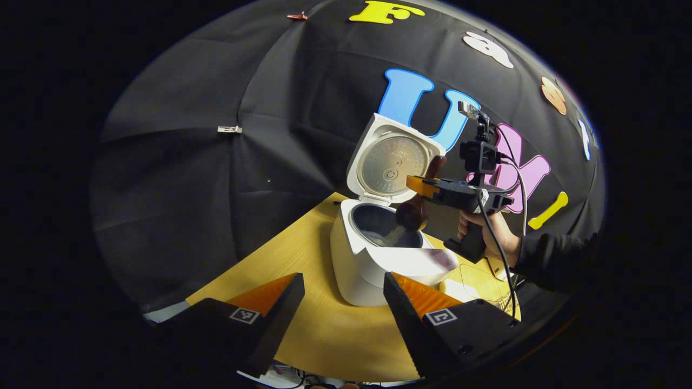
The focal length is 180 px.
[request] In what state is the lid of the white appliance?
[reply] The lid is open and raised.
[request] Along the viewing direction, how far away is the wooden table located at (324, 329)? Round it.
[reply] Roughly 0.23 metres
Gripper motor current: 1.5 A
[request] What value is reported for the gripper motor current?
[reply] 1.5 A
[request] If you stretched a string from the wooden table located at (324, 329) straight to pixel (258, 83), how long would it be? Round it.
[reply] Roughly 0.82 metres
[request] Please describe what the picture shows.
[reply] A wide-angle view shows a white appliance on a wooden table, with a person's hand holding a gripper device beside it and colourful letters on a black cloth backdrop.
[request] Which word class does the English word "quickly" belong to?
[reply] It is an adverb.
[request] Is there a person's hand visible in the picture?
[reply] Yes, there is.
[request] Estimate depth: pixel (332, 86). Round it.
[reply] Roughly 0.49 metres
